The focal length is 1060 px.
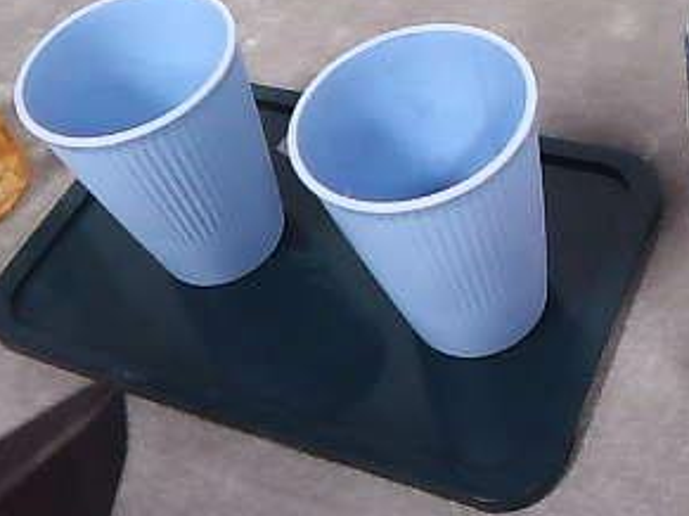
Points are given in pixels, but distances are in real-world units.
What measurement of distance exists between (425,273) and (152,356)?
0.474 feet

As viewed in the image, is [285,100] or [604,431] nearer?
[604,431]

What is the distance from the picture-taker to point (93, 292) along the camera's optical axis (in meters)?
0.471

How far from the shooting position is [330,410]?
40.6 cm

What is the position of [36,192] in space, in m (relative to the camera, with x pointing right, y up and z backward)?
(-0.145, 0.032, -0.523)

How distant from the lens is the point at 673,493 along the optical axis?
1.165 ft

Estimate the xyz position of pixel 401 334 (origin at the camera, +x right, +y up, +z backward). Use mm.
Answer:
(22, -30, -416)

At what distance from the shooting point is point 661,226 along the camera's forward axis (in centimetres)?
41.6

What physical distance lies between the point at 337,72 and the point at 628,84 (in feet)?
0.539

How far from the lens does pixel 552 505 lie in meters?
0.365

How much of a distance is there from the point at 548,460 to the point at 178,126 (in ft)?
0.562

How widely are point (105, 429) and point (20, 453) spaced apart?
0.049 ft

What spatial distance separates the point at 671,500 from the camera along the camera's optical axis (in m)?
0.354

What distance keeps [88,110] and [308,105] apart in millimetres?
109

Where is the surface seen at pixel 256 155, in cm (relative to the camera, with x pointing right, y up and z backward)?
(-3.5, 4.1, -42.4)

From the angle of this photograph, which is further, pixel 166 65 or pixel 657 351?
pixel 166 65

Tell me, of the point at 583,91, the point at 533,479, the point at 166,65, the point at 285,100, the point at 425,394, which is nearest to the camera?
the point at 533,479

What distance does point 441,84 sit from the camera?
37.3cm

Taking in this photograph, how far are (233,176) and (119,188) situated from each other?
42 millimetres

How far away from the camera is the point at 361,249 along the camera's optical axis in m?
0.355

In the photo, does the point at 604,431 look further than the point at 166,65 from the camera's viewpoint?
No

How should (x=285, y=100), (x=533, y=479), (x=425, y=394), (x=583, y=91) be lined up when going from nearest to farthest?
(x=533, y=479)
(x=425, y=394)
(x=583, y=91)
(x=285, y=100)

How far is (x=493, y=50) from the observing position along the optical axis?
1.142ft
